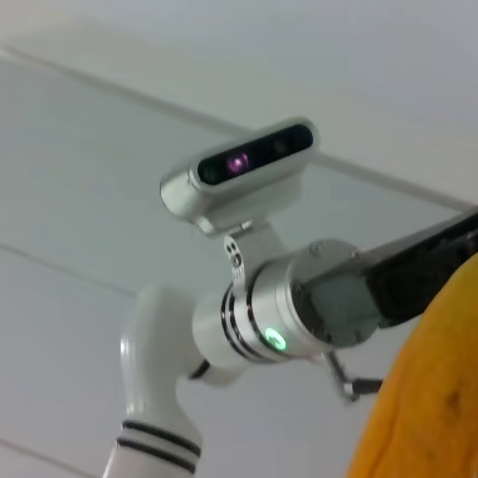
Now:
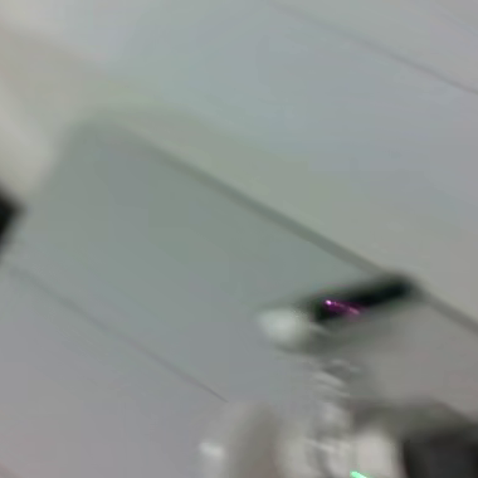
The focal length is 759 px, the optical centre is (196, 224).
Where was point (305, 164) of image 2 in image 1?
[231, 55]
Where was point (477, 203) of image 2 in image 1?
[408, 65]
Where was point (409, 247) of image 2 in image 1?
[352, 126]
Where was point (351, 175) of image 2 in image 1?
[280, 59]
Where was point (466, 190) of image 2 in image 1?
[395, 53]
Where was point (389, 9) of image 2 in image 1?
out of view
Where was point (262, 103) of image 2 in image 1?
out of view
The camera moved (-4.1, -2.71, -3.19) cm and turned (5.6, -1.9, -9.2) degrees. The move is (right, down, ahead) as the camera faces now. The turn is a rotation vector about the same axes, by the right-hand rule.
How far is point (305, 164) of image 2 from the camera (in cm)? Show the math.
Match in image 1: (231, 55)
Lens distortion: small
Corrected for the turn = (231, 55) rotated by (-5.6, 1.9, 9.2) degrees = (276, 140)
Shift in x = 276 - 305 = -29 px
Pixels from centre = 276 - 196 = 80 px
Depth = (focal length × move right - pixels from centre × move ahead) / shift = (759 × (-4.1) - 80 × (-3.19)) / (-29) = (-3111.9 - (-255.2)) / (-29) = -2856.7 / (-29) = 98.5 cm
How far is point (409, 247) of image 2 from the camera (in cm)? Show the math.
Match in image 1: (352, 126)
Lens distortion: small
Corrected for the turn = (352, 126) rotated by (-5.6, 1.9, 9.2) degrees = (385, 228)
Shift in x = 385 - 409 = -24 px
Pixels from centre = 385 - 196 = 189 px
Depth = (focal length × move right - pixels from centre × move ahead) / shift = (759 × (-4.1) - 189 × (-3.19)) / (-24) = (-3111.9 - (-602.91)) / (-24) = -2508.99 / (-24) = 104.5 cm
